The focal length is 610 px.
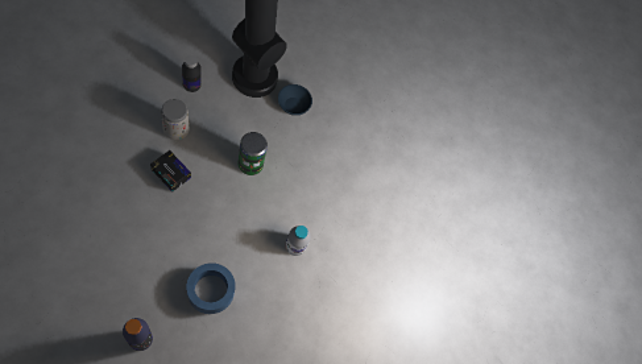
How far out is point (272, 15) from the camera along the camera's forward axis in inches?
55.54

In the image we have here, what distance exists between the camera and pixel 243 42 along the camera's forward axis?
5.000ft

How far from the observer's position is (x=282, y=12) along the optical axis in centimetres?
181.3

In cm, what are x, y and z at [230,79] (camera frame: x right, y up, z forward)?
(-25.0, 28.0, 169.0)

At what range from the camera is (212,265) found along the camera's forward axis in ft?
4.68

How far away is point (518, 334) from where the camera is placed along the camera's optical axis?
1.54 m

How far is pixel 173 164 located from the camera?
152.3 centimetres

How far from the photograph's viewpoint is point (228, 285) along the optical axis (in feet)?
4.64

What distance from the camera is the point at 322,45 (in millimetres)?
1790

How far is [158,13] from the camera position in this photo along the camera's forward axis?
1.74 metres
